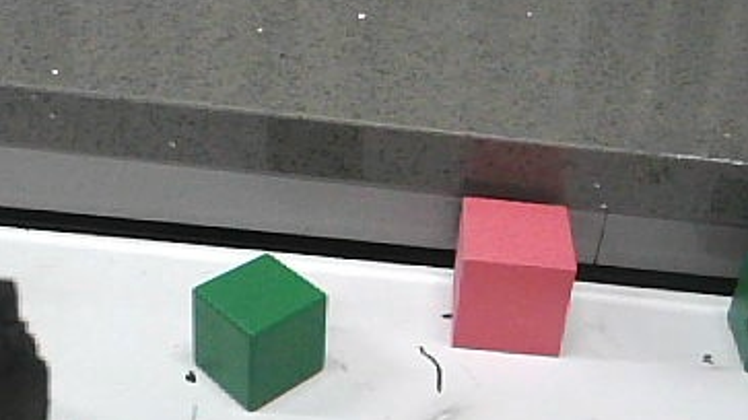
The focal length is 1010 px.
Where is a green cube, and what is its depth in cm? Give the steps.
Pixel: (258, 318)
Edge pixels: (199, 361), (324, 299)
Size in the image = √((324 − 199)² + (361 − 299)²) = 140 px
Real size ≈ 7.1 cm
Distance = focal length × real size / size in the image = 1010 × 7.1 / 140 = 51.2 cm
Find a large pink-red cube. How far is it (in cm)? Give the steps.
Pixel: (516, 262)
Edge pixels: (507, 351), (522, 201)
Size in the image = √((522 − 507)² + (351 − 201)²) = 151 px
Real size ≈ 8.2 cm
Distance = focal length × real size / size in the image = 1010 × 8.2 / 151 = 54.8 cm
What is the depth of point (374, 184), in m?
0.585
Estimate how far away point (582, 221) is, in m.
0.591
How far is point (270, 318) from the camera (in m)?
0.479
